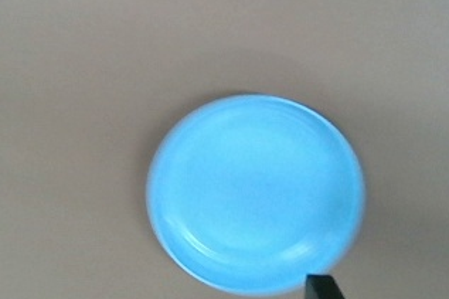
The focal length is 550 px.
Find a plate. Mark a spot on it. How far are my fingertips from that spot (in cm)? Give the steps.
Where the fingertips would meet: pixel (148, 284), depth ≈ 16.4 cm
Plate: pixel (255, 182), depth ≈ 52.9 cm
Forward = object depth − fingertip depth = 52.9 − 16.4 = 36.5 cm
Right of the fingertips ≈ 7.9 cm
Down from the fingertips ≈ 3.4 cm
Distance = √(forward² + right² + down²) = √(36.5² + 7.9² + 3.4²) = 37.5 cm
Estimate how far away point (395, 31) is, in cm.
50.1
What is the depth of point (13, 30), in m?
0.517
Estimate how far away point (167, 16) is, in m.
0.508
